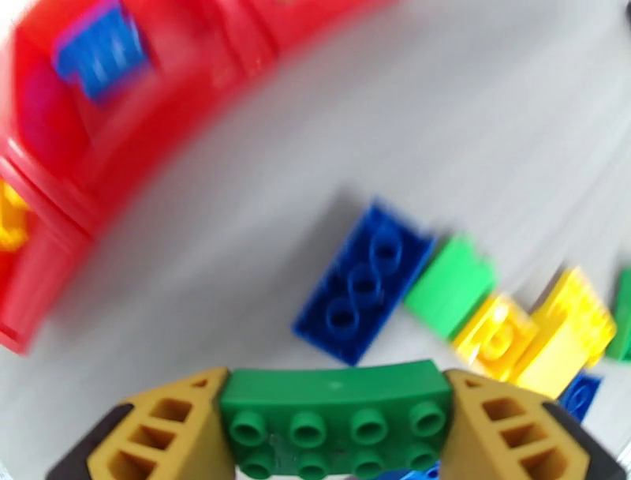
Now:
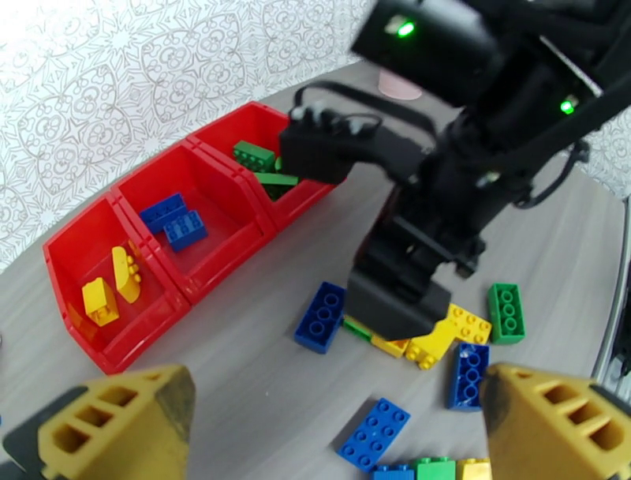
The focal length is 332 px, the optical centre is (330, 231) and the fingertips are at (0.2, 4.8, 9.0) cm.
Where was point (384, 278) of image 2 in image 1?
out of view
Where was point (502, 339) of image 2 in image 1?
[624, 362]
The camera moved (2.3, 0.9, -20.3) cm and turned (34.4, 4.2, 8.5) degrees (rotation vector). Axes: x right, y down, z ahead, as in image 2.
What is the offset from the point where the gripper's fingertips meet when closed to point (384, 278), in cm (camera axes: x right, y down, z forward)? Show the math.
In image 1: out of view, so can't triangulate
Depth ≈ 17.5 cm
Right of the camera = (x - centre x) * depth / focal length = (384 - 330) * 17.5 / 332 = 2.8 cm
Down from the camera = (y - centre y) * depth / focal length = (278 - 231) * 17.5 / 332 = 2.5 cm
Offset = (right, down, depth) - fingertips = (2.8, 2.5, 17.5) - (0.2, 4.8, 9.0) = (2.6, -2.3, 8.5) cm
Would the fingertips close on that exact spot? no
